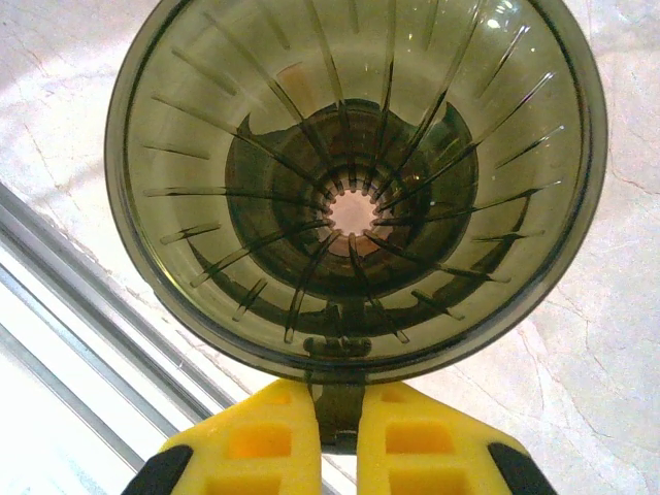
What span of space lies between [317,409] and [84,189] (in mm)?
263

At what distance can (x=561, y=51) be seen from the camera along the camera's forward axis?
0.277ft

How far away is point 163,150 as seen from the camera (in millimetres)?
101

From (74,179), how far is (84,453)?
7.08 inches

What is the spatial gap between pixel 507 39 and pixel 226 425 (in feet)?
0.335

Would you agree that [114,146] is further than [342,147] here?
No

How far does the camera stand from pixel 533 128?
9.5 centimetres

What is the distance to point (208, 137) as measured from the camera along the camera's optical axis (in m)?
0.114

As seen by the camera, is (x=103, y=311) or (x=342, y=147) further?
(x=103, y=311)

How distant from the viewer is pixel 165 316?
25.9 cm

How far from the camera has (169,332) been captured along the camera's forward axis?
0.850 ft

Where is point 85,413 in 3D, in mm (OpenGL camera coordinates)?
(-156, -107, -262)

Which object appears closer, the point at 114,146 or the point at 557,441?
the point at 114,146

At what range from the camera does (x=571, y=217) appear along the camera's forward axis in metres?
0.079

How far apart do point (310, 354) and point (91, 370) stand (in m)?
0.245

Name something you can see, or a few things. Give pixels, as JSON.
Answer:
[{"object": "dripper", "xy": [353, 186]}]

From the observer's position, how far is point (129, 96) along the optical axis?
0.091 m

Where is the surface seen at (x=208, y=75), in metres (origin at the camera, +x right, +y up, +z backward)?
(-0.031, 0.046, -0.108)
